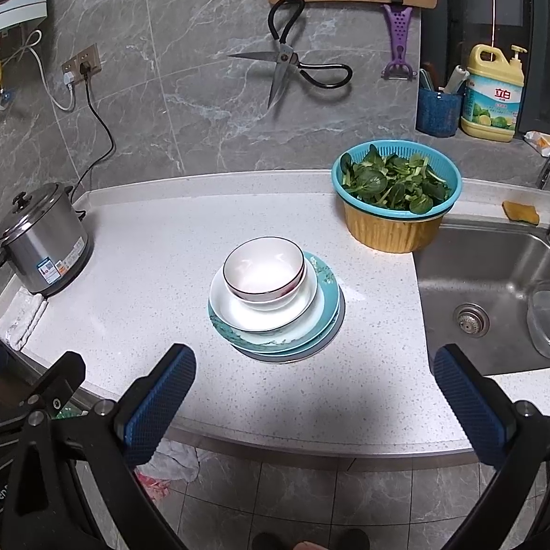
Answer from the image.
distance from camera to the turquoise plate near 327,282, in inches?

18.1 inches, roughly.

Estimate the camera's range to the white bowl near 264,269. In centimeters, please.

It's about 43.2 centimeters away.

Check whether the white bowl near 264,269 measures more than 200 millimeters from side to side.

No

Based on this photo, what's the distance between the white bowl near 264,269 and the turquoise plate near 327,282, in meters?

That's roughly 0.102 meters.

